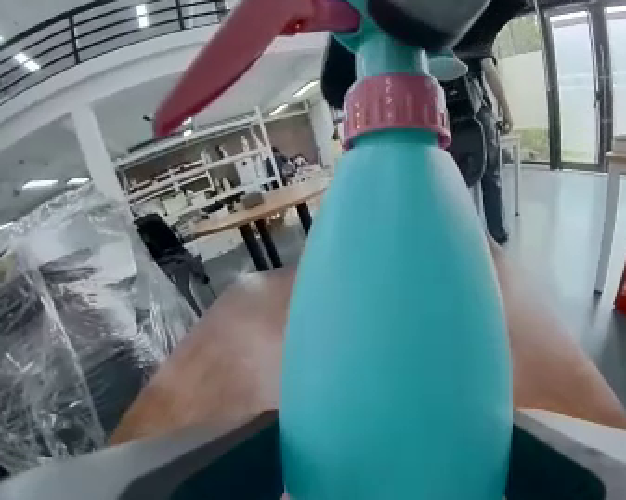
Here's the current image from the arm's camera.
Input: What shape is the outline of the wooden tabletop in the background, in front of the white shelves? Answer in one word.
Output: Rounded
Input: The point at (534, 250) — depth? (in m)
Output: 1.568
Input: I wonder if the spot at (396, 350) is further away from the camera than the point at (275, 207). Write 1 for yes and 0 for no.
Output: 0
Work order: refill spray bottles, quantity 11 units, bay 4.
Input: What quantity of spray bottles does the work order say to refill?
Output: 11 units
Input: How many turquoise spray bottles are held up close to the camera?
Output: There is one turquoise spray bottle.
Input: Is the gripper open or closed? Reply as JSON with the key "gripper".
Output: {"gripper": "open"}
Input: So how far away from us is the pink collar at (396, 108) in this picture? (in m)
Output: 0.076
